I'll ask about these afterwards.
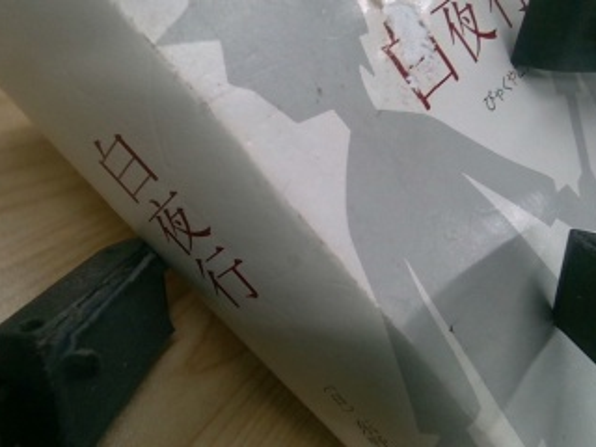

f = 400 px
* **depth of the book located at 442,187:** 79 mm
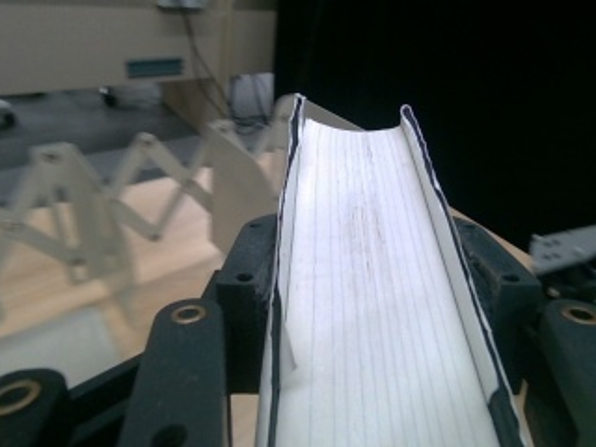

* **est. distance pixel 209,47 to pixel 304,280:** 1648 mm
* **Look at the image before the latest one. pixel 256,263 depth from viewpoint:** 73 mm
